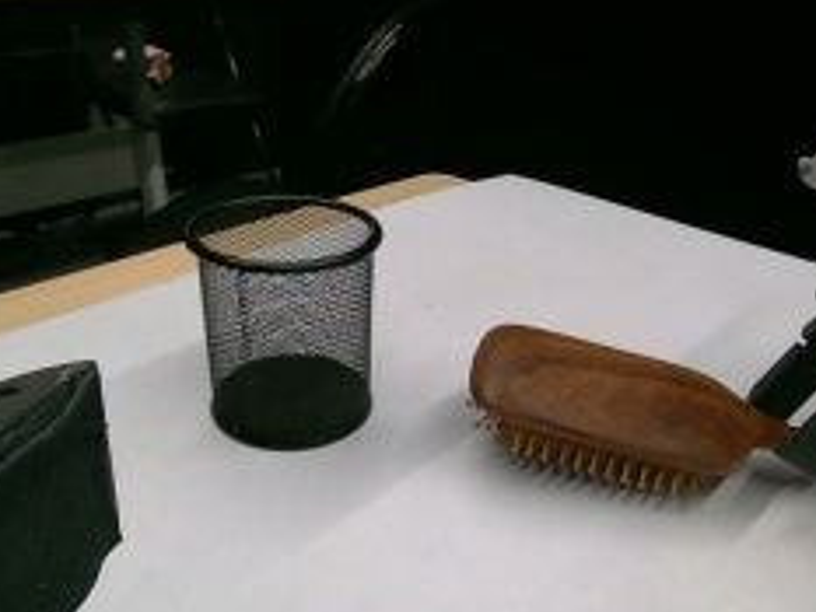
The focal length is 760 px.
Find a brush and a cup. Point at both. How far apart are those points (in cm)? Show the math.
Brush: pixel (597, 410), depth ≈ 34.6 cm
Cup: pixel (267, 358), depth ≈ 34.3 cm
Difference across the image ≈ 15.1 cm
Depth difference = 34.6 - 34.3 = 0.3 cm
Distance = √(difference across the image² + depth difference²) = √(15.1² + 0.3²) = 15.1 cm
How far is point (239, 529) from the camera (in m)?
0.323
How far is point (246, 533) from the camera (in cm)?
32.2
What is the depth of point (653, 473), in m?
0.359
